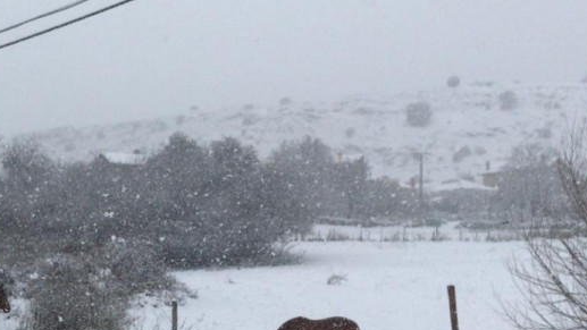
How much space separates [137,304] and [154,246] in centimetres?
998

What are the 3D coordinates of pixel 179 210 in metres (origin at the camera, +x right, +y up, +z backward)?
(-5.57, -2.20, -32.28)

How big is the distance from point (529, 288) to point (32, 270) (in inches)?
562

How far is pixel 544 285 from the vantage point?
930 centimetres

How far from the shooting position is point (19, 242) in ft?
84.4

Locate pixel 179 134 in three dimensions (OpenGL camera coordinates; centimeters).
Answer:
(-661, 177, -3853)

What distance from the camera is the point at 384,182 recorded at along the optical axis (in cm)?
7577

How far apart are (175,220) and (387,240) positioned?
13182 millimetres

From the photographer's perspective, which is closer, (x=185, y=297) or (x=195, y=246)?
(x=185, y=297)

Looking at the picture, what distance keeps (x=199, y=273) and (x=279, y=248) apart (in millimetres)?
6310

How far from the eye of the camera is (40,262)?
62.4ft

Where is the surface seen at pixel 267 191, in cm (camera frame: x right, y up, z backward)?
(-139, -132, -3380)

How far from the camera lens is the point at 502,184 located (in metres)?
82.6

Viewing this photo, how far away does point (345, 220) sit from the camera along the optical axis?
6047 centimetres

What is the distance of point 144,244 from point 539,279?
1695 centimetres

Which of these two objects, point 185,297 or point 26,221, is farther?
point 26,221

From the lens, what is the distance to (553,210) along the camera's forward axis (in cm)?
977

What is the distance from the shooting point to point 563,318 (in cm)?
950

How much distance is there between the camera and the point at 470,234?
47766 mm

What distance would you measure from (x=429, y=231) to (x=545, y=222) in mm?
38307
